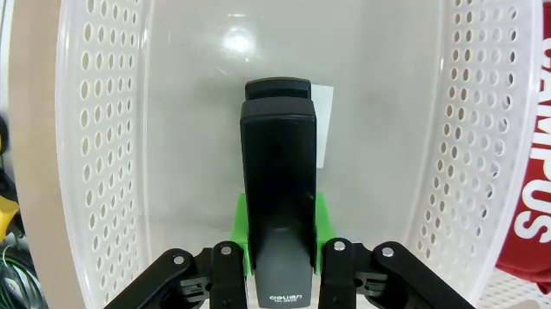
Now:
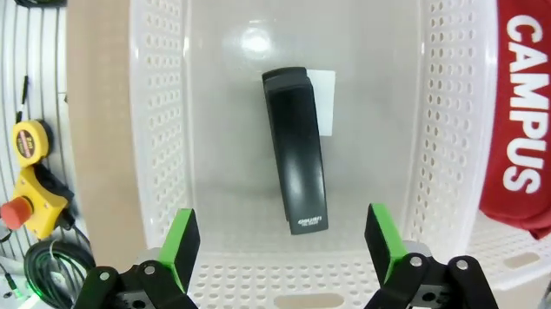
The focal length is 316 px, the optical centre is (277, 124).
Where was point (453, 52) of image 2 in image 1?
[483, 74]
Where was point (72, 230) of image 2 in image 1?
[24, 238]
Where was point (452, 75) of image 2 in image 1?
[479, 103]
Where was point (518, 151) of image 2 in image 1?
[534, 194]
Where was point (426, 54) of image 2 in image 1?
[445, 73]
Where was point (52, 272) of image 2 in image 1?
[6, 279]
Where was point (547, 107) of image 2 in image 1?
out of view
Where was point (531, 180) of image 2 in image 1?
[546, 229]
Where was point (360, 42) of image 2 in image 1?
[367, 52]
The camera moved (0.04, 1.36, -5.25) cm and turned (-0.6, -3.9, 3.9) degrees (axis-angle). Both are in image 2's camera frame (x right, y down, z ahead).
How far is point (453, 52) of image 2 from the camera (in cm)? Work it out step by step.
Same point in image 1: (483, 74)
Lens distortion: too large to triangulate
Depth by eye ≈ 19.7 cm
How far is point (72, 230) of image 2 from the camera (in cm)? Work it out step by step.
Same point in image 1: (24, 238)
Lens distortion: too large to triangulate
Depth by eye ≈ 39.2 cm
